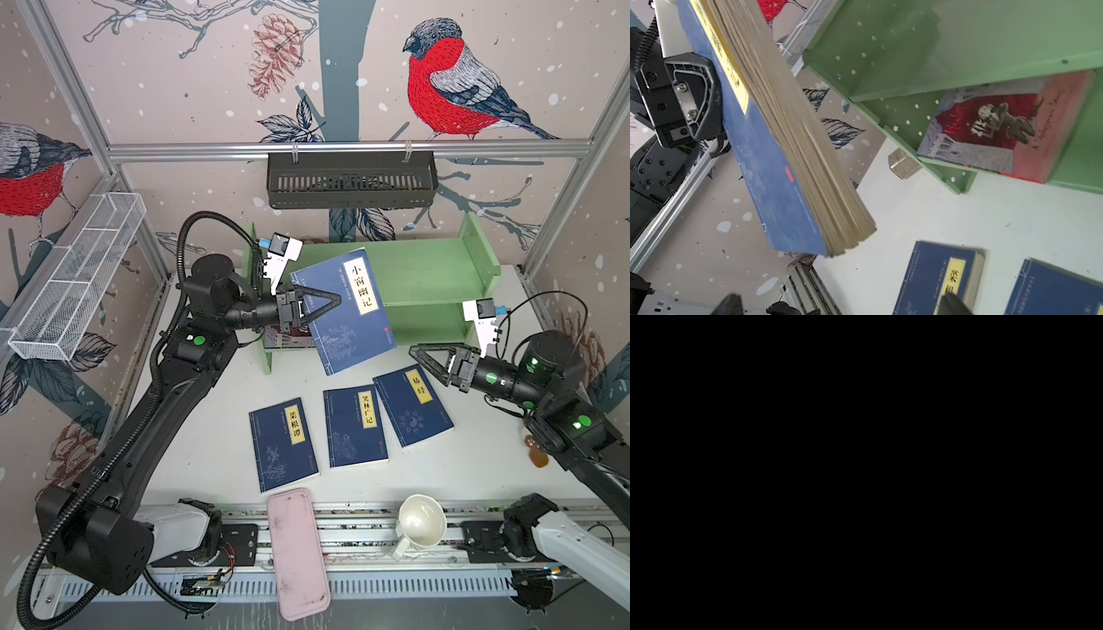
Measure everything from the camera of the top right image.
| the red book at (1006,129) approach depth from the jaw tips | 25.2 cm |
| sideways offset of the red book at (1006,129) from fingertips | right by 20.2 cm |
